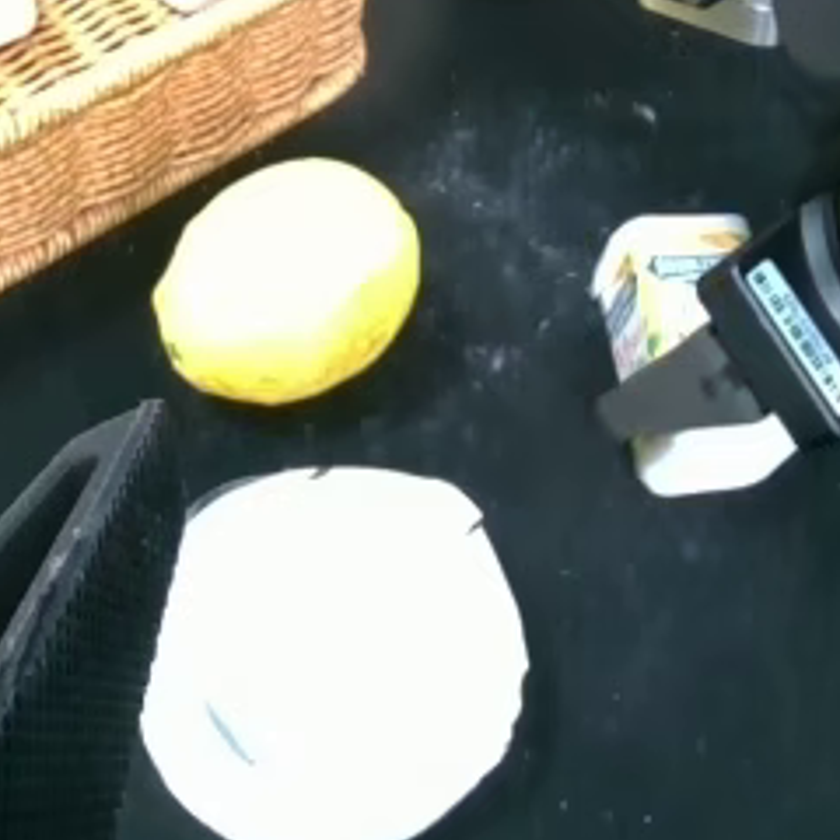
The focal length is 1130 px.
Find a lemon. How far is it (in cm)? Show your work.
Location: (292, 278)
Opposite edges: (164, 345), (412, 221)
Apparent span = sqrt((412 - 164)**2 + (345 - 221)**2) = 277 px
Actual span ~ 7.9 cm
Depth = focal length * actual span / apparent span = 1130 * 7.9 / 277 = 32.2 cm
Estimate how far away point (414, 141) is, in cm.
40.0
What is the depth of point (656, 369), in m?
0.302
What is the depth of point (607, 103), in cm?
42.3
